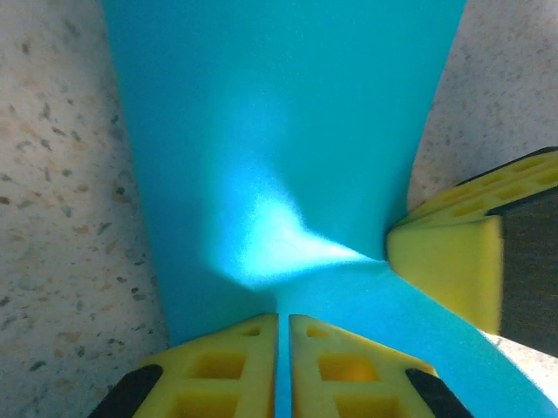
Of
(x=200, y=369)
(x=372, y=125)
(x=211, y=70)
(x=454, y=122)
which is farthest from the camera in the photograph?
(x=454, y=122)

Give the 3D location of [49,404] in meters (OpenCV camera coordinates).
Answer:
(-0.051, 0.044, 0.075)

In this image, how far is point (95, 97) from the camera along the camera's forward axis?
0.081 metres

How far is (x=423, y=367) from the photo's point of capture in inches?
2.52

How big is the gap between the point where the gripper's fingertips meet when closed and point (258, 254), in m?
0.023

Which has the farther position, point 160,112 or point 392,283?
point 392,283

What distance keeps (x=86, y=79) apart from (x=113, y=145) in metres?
0.017

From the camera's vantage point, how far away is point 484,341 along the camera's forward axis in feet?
0.480

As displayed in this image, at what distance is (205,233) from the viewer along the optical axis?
91mm

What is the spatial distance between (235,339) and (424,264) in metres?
0.067

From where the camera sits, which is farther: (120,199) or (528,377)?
(528,377)

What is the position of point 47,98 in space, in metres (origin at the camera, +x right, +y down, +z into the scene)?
(-0.053, -0.025, 0.076)

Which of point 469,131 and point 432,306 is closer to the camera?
point 432,306

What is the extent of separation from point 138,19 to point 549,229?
116 mm

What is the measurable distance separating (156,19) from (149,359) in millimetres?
80

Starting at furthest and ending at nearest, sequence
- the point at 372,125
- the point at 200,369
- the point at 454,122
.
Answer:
1. the point at 454,122
2. the point at 372,125
3. the point at 200,369

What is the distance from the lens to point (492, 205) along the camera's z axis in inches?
3.86

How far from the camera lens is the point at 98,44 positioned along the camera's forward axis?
8.2cm

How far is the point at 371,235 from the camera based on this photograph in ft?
0.392

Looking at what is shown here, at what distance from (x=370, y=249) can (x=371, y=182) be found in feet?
0.077

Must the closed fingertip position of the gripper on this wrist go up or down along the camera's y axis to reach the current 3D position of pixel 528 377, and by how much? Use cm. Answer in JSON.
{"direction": "down", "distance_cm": 4.8}

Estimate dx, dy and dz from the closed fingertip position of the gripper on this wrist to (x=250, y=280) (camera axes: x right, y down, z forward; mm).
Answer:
(-9, -13, 4)

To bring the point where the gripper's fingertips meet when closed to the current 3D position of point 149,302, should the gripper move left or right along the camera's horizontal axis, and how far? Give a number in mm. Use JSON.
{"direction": "left", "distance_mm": 34}

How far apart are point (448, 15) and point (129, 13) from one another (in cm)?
13.1

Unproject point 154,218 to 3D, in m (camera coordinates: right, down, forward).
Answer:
(-0.032, 0.002, 0.086)

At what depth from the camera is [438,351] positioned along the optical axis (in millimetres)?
129

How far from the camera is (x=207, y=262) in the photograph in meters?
0.092
